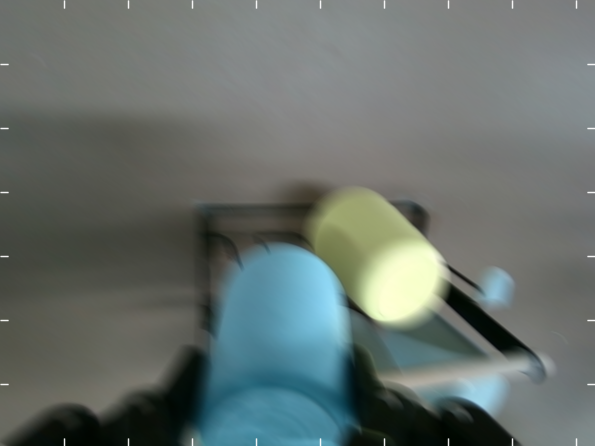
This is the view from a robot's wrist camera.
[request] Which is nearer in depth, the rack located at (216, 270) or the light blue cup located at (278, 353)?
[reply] The light blue cup
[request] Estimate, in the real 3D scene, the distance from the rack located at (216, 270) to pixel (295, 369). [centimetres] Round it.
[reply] 25cm
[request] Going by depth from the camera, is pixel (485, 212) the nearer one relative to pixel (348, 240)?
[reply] No
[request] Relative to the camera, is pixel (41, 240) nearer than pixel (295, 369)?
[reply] No
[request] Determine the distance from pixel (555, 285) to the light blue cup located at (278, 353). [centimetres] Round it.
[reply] 52cm
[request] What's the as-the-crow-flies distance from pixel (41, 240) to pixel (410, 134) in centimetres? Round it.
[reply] 36cm
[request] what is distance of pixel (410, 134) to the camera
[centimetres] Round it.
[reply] 36cm
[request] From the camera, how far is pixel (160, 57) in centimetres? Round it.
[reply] 28cm
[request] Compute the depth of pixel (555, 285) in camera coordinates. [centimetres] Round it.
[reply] 50cm
